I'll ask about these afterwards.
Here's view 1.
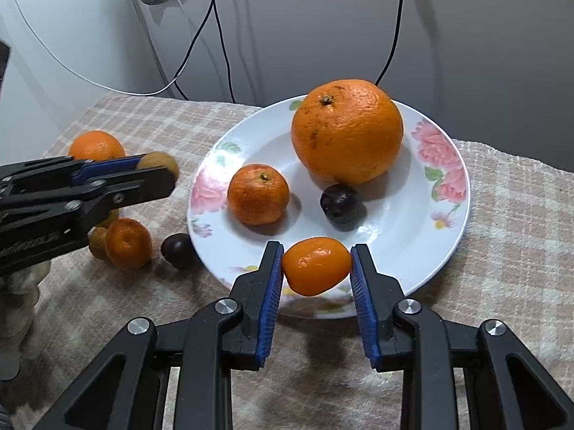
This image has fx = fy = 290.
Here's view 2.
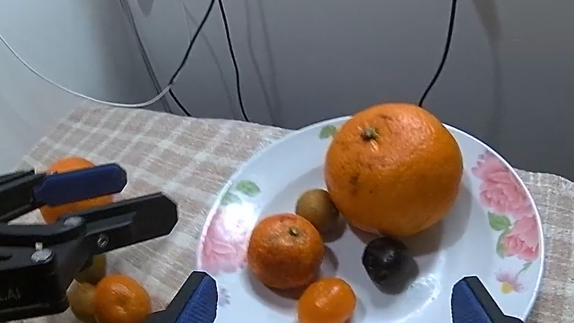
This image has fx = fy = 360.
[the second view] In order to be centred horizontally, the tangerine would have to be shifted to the left.
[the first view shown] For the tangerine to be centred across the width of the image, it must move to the right.
